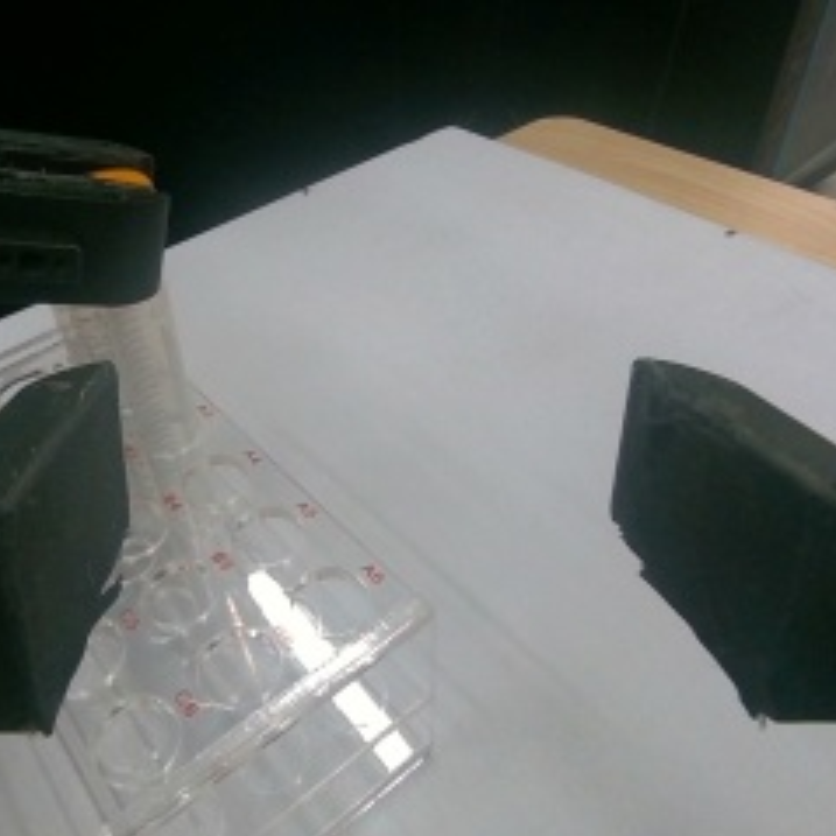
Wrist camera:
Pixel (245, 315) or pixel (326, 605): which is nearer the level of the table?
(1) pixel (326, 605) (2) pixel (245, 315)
(2)
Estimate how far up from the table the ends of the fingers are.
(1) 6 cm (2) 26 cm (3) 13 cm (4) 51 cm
(3)
